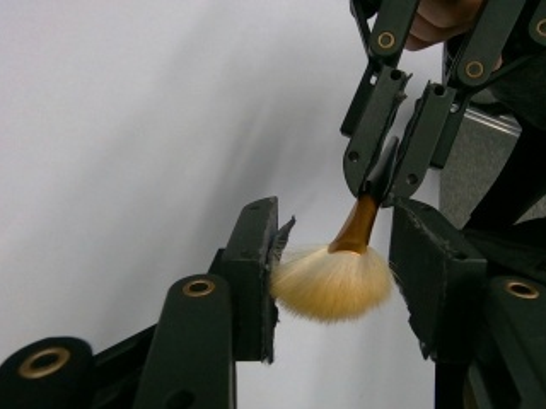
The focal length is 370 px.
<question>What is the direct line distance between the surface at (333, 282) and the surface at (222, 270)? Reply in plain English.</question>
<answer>About 0.025 meters.</answer>
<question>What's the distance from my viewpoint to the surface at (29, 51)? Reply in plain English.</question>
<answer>Approximately 0.285 meters.</answer>
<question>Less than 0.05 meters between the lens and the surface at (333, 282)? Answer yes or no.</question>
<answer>no</answer>
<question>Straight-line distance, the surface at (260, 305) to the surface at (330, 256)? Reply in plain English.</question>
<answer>~0.024 meters</answer>
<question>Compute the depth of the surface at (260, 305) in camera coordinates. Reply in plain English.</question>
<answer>It's about 0.075 meters away.</answer>
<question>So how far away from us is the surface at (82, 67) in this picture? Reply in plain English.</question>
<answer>About 0.286 meters.</answer>
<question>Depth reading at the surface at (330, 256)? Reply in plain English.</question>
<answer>Its depth is about 0.091 meters.</answer>
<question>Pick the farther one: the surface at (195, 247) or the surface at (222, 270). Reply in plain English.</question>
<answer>The surface at (195, 247) is deeper.</answer>
